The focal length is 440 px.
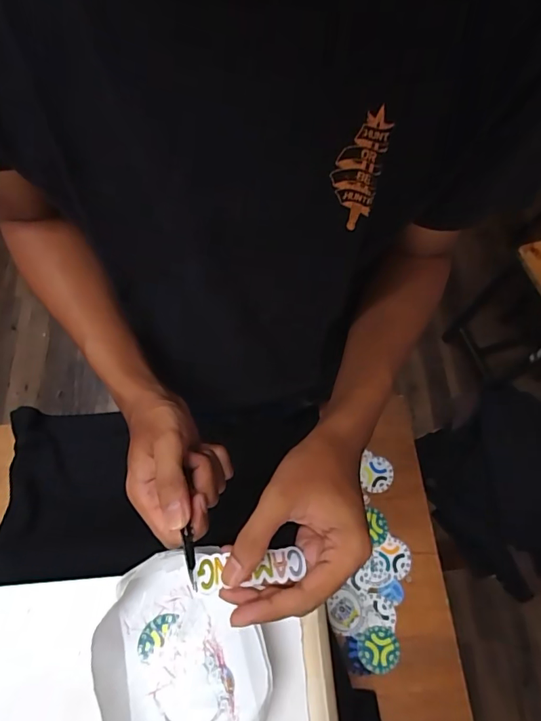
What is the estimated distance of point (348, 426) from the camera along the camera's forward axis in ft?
1.106

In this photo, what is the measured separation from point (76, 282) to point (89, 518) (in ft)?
1.263

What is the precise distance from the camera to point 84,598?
1.578ft

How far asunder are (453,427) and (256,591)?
0.779 meters

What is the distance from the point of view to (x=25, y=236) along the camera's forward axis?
1.389ft

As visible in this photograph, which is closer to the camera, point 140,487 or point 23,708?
point 140,487

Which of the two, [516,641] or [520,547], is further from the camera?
[516,641]

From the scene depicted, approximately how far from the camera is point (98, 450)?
0.694 meters

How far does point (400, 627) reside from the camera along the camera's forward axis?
2.061 ft

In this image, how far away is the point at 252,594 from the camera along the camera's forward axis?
0.294 m

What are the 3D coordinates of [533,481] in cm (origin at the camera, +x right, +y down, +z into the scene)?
(51.5, 23.7, 86.8)

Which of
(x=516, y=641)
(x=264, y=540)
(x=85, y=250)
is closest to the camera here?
(x=264, y=540)

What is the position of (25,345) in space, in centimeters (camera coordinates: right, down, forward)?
(-89.7, -5.3, 162.3)

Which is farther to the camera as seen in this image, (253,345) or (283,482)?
(253,345)

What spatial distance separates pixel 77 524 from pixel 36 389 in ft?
3.568

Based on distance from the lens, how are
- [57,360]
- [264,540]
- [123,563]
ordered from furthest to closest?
[57,360] → [123,563] → [264,540]

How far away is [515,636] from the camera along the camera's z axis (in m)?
1.374

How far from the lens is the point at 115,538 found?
640 mm

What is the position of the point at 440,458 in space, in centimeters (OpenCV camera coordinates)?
(36.7, 21.1, 95.7)

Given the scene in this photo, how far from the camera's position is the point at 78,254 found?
1.384 ft

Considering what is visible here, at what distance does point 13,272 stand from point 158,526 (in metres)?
1.753

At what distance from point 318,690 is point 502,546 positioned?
56.1 centimetres

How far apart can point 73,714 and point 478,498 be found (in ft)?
2.444
